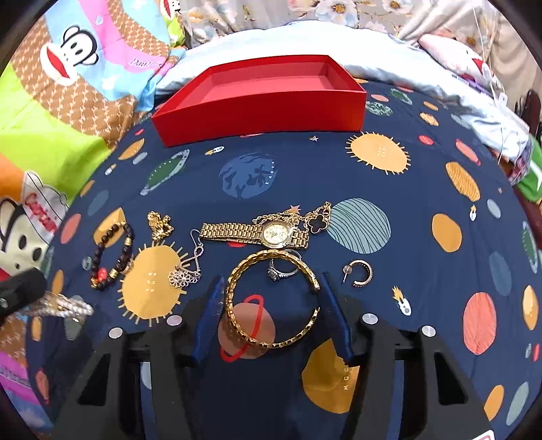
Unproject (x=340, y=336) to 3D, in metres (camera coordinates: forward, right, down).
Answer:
(0.074, 0.028, 0.045)

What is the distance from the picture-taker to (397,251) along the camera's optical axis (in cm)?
12.6

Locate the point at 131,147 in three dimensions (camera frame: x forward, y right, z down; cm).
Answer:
(26.5, -22.8, -13.0)

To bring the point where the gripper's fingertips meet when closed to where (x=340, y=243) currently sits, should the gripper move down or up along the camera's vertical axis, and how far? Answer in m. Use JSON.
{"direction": "up", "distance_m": 0.026}

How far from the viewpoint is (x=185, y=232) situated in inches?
6.15

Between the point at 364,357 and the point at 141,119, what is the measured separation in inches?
19.85

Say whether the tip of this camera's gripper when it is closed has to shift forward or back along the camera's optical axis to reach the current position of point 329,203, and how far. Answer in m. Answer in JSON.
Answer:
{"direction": "forward", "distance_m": 0.024}

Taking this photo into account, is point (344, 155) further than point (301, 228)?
Yes

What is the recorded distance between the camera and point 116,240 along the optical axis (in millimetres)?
161

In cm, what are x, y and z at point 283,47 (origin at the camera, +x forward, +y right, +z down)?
(41.1, 2.9, -48.5)

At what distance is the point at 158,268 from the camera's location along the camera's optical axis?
141mm

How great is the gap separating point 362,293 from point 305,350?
0.05 metres

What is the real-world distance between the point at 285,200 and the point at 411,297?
116mm

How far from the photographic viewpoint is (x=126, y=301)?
0.13 meters

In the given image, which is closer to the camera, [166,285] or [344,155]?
[166,285]

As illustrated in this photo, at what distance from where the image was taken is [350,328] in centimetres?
7.2

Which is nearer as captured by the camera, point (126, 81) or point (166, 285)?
point (166, 285)

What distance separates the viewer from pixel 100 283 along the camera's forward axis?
0.440 feet

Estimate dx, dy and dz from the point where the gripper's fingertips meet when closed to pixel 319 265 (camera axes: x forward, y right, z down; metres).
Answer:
(0.001, 0.029, -0.013)

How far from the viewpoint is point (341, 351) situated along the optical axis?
0.227 ft

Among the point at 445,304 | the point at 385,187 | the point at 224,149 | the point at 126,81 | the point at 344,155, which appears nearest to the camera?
the point at 445,304

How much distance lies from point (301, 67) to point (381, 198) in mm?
333

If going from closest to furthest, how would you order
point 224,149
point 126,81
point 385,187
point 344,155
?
point 385,187 → point 344,155 → point 224,149 → point 126,81

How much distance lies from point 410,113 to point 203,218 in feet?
1.06

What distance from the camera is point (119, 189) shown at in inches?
8.01

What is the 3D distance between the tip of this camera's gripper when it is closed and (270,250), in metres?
0.02

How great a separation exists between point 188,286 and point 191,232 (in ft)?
0.14
